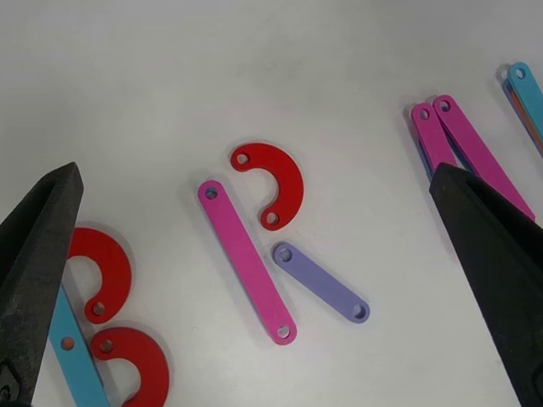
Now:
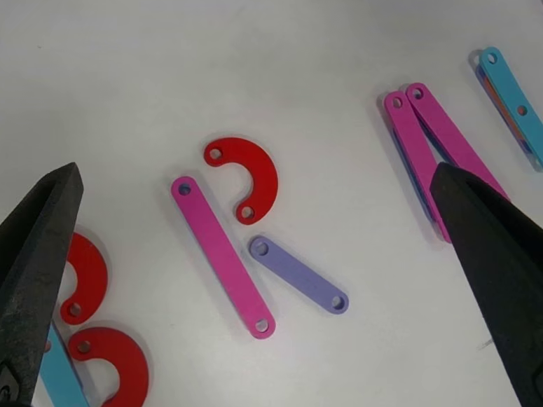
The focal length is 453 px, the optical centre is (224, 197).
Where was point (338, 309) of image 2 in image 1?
[359, 318]
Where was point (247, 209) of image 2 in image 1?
[272, 215]
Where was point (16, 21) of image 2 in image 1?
[50, 20]
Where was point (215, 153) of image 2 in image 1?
[242, 158]
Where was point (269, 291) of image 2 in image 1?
[291, 298]
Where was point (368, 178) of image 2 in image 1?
[393, 189]
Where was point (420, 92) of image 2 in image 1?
[447, 104]
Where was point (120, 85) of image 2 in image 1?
[150, 87]
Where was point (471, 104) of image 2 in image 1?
[497, 118]
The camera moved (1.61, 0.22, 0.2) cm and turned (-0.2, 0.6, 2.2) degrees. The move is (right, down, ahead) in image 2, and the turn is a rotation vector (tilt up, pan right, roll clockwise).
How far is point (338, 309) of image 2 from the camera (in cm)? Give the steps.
Same point in image 1: (359, 318)
Lens distortion: small
With the camera's turn undone = (359, 318) rotated by (0.2, -0.6, -2.2) degrees = (358, 311)
Parallax in x = 358 - 338 = 20 px
Pixels from centre = 358 - 224 = 134 px
Depth = (focal length * move right - pixels from centre * move ahead) / parallax = (453 * 1.61 - 134 * 0.2) / 20 = (729.33 - 26.8) / 20 = 702.53 / 20 = 35.1 cm
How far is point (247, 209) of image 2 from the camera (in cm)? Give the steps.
Same point in image 1: (272, 215)
Lens distortion: small
With the camera's turn undone = (272, 215) rotated by (0.2, -0.6, -2.2) degrees = (268, 212)
Parallax in x = 268 - 247 = 21 px
Pixels from centre = 268 - 224 = 44 px
Depth = (focal length * move right - pixels from centre * move ahead) / parallax = (453 * 1.61 - 44 * 0.2) / 21 = (729.33 - 8.8) / 21 = 720.53 / 21 = 34.3 cm
